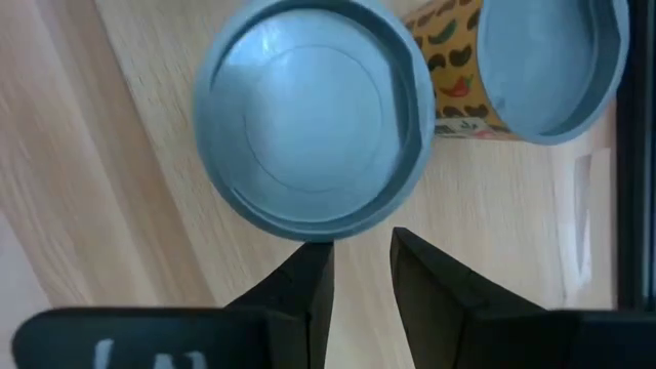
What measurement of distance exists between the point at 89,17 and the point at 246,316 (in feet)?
0.58

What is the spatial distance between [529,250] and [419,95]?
224 millimetres

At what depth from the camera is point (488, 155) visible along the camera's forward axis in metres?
0.23

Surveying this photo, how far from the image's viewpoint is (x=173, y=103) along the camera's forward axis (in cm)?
16.4

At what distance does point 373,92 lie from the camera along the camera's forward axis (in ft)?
0.30

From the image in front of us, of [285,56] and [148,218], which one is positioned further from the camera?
[148,218]

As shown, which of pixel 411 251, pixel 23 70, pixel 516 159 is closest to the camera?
pixel 411 251

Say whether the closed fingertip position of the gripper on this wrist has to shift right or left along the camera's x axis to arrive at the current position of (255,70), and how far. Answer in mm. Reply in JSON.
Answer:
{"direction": "left", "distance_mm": 30}

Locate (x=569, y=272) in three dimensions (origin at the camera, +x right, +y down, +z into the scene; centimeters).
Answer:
(20.1, 7.3, 27.6)

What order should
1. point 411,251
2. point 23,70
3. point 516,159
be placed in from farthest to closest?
1. point 516,159
2. point 23,70
3. point 411,251

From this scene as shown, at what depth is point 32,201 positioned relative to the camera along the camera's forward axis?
0.15 metres

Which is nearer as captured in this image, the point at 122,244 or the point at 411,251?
the point at 411,251

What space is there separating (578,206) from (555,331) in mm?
292

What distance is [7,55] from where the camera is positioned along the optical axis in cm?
14.1

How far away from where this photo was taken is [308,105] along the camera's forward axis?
0.09m

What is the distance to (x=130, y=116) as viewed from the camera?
159 mm

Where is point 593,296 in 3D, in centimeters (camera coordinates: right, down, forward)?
(23.4, 9.9, 29.2)

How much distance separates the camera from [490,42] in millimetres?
88

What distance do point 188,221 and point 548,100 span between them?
0.543 ft

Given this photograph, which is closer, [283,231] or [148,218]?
[283,231]

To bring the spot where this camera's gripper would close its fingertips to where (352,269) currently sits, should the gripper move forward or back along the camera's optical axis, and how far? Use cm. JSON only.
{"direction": "forward", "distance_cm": 9.0}

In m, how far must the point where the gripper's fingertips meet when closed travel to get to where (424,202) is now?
0.12

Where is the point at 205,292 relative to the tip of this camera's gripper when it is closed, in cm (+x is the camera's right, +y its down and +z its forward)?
(-8.0, 4.0, 7.2)

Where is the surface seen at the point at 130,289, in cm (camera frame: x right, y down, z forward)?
(-10.3, 5.3, 16.9)

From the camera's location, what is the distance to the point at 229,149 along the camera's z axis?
0.09 metres

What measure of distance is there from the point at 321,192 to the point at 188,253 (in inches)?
4.57

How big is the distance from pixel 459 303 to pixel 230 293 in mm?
154
